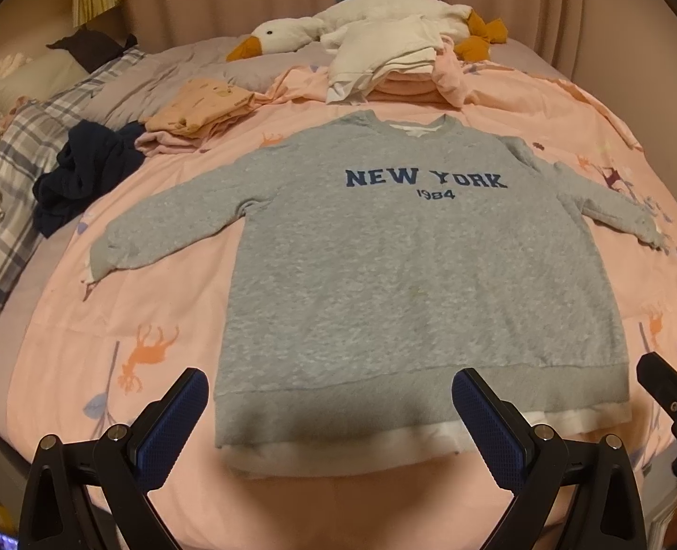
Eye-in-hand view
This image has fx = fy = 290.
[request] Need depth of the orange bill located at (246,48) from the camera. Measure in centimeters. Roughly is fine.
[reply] 64 centimeters
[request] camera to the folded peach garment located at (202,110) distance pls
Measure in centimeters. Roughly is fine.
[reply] 43 centimeters
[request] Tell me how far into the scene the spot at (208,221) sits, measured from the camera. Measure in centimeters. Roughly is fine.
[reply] 33 centimeters
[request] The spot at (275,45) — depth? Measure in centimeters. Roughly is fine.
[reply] 66 centimeters
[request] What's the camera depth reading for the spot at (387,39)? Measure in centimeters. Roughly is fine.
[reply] 43 centimeters
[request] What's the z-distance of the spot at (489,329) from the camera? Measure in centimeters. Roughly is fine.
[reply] 22 centimeters
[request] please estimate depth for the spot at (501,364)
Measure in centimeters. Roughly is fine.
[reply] 20 centimeters
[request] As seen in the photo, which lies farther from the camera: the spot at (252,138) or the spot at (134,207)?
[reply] the spot at (252,138)
